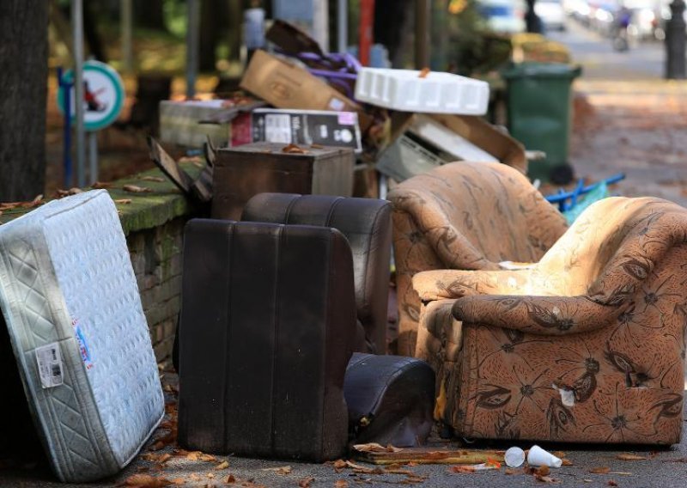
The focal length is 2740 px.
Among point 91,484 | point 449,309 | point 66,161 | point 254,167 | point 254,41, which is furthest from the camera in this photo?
point 254,41

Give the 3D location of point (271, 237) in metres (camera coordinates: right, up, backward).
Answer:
(-0.26, 0.02, -10.09)

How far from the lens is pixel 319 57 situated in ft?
67.9

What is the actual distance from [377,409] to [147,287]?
3560 millimetres

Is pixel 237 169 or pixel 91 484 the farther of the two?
pixel 237 169

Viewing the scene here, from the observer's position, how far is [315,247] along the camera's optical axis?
998 cm

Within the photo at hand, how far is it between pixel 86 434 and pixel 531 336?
241 cm

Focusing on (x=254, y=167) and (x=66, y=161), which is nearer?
(x=254, y=167)

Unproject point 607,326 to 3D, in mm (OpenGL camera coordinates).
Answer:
(1087, -341, -11258)

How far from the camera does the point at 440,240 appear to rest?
13344 mm

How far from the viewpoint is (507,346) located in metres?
11.3

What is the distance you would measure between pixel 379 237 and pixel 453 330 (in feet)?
3.15

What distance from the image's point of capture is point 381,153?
59.9 ft

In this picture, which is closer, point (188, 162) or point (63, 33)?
point (188, 162)

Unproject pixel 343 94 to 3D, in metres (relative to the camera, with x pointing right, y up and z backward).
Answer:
(0.00, 1.09, -19.92)

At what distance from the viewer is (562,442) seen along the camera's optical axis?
11422 millimetres

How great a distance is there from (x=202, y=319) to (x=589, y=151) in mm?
26650

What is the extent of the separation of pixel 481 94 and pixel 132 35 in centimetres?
5947

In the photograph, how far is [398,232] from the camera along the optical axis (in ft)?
44.7

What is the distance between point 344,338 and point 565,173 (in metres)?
19.8

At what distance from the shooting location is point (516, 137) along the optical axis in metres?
30.5

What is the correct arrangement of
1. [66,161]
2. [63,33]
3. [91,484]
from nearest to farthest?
[91,484], [66,161], [63,33]

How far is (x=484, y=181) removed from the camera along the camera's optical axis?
15.3 metres
